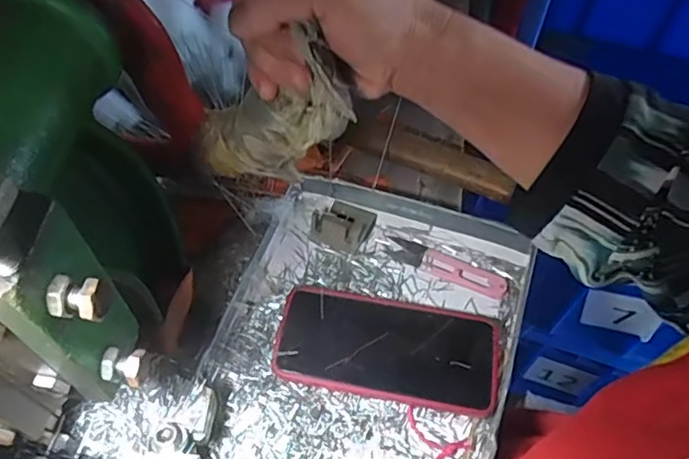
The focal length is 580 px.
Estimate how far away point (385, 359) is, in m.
0.42
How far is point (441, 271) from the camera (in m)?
0.47
